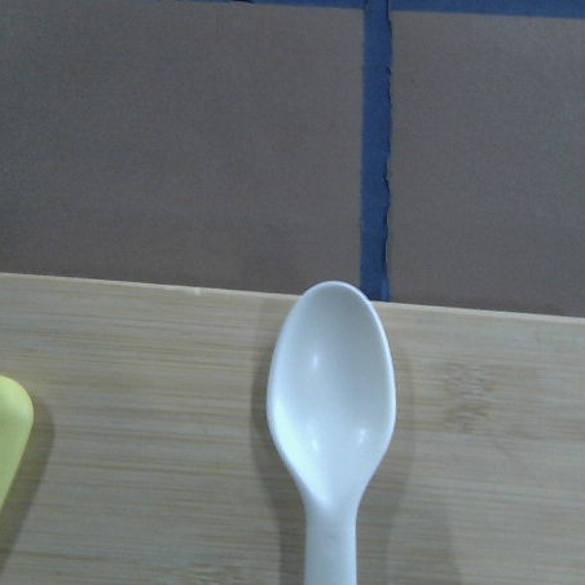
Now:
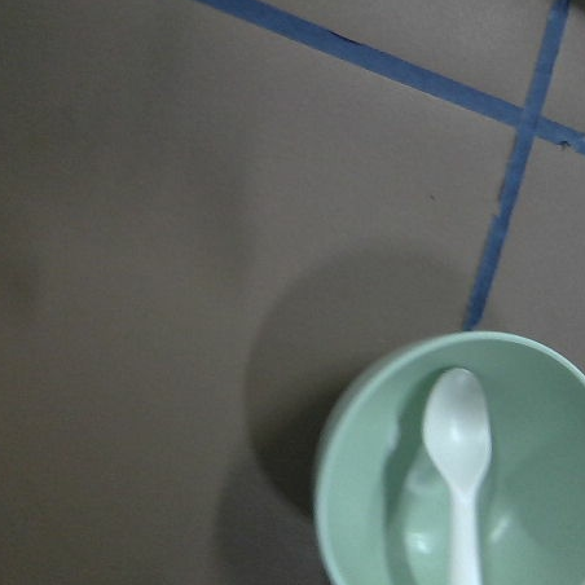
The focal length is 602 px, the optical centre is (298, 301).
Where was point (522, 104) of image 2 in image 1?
out of view
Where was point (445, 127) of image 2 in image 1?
out of view
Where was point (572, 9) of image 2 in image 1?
out of view
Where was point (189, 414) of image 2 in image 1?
out of view
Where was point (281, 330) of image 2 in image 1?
out of view
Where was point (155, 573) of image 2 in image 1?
out of view
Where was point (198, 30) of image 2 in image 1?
out of view
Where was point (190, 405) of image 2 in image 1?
out of view
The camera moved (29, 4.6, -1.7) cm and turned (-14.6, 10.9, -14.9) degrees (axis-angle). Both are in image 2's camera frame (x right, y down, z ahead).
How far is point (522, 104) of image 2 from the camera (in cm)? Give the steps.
In image 1: out of view, so can't triangulate
Depth by eye ≈ 28.9 cm
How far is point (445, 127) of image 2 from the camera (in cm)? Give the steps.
In image 1: out of view, so can't triangulate
Depth by eye ≈ 28.2 cm
